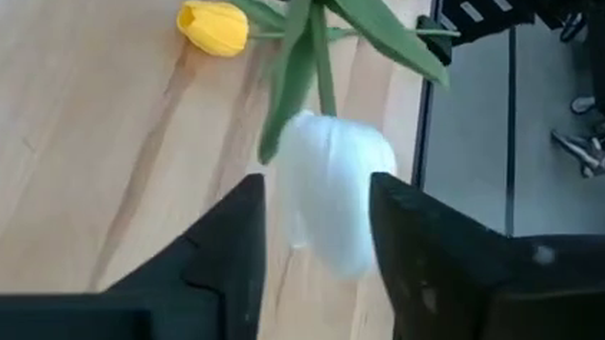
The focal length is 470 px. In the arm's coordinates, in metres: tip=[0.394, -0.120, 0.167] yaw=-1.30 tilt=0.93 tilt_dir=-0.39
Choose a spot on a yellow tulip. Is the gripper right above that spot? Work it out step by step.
Yellow tulip: pixel (212, 22)
Going straight down, the gripper lands at: (80, 229)
Error right in the image ≈ 0.056 m
Error up in the image ≈ 0.126 m
Image right, in the arm's axes = (cos(yaw), sin(yaw)) = (cos(-1.30), sin(-1.30)) = (0.267, -0.964)
Image up, in the arm's axes = (-sin(yaw), cos(yaw)) = (0.964, 0.267)
Move = error right · image right + error up · image up = 0.056 · (0.267, -0.964) + 0.126 · (0.964, 0.267) = (0.136, -0.020) m
Target = tip + move = (0.394, -0.120) + (0.136, -0.020) = (0.530, -0.140) m
Distance to move = √(0.136² + (-0.020)²) = 0.137 m
Lined up (within 0.02 m)? 0.137 ≥ 0.02, so no
